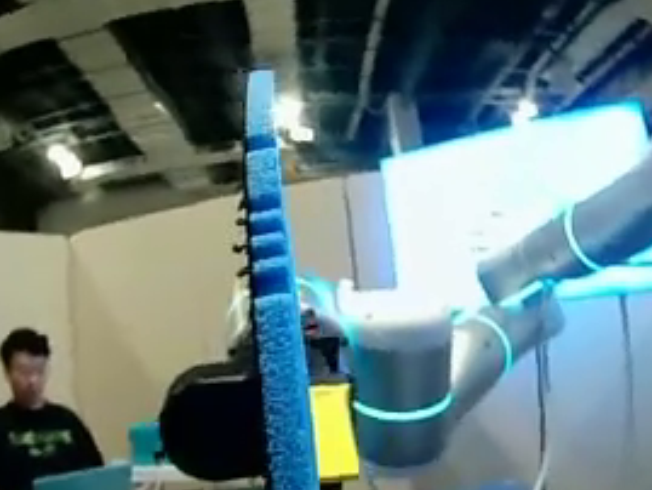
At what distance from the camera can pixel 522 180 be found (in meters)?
1.75

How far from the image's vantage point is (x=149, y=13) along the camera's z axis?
3.90 meters

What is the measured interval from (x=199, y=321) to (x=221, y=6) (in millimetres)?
2878

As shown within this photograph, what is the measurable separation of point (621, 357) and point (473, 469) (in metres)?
0.92

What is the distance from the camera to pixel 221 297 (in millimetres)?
2489

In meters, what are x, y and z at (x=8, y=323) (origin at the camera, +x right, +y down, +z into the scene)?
(-1.683, 0.345, 2.328)

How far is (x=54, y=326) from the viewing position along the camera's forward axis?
8.349ft

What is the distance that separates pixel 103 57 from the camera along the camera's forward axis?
4209 mm

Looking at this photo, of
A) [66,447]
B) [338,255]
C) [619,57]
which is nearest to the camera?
[66,447]

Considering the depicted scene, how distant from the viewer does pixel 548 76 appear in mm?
5024

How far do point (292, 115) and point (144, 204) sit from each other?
2097 millimetres

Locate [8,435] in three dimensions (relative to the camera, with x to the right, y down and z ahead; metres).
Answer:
(-1.221, 0.670, 1.586)

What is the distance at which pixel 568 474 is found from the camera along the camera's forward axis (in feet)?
6.81

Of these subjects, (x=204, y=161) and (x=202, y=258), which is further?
(x=204, y=161)

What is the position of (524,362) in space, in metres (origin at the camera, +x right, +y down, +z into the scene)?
(0.917, 0.510, 2.186)

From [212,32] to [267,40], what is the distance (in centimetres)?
50.8

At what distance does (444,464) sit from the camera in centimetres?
215.6

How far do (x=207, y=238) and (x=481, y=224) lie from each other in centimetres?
138.5

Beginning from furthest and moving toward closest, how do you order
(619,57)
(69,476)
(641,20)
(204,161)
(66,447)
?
(204,161), (619,57), (641,20), (66,447), (69,476)

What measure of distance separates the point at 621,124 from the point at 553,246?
132.6 cm

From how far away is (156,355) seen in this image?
2.49 metres

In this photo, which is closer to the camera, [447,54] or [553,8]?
[553,8]
